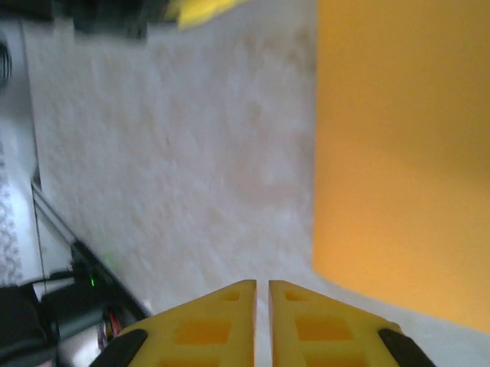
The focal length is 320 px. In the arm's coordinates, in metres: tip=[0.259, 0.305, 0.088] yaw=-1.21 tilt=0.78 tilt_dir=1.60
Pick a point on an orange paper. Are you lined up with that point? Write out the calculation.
Orange paper: pixel (418, 228)
Spot straight below the gripper: (379, 222)
Offset right in the picture ≈ 0.018 m
Offset up in the picture ≈ 0.002 m
Picture right, in the arm's axes = (cos(yaw), sin(yaw)) = (cos(-1.21), sin(-1.21)) = (0.353, -0.936)
Picture up, in the arm's axes = (-sin(yaw), cos(yaw)) = (0.936, 0.353)
Move = offset right × picture right + offset up × picture up = 0.018 × (0.353, -0.936) + 0.002 × (0.936, 0.353) = (0.008, -0.016) m
Goal = tip + move = (0.259, 0.305) + (0.008, -0.016) = (0.267, 0.289) m
Distance to move = √(0.008² + (-0.016)²) = 0.018 m
Lined up (within 0.02 m)? 0.018 < 0.02, so yes
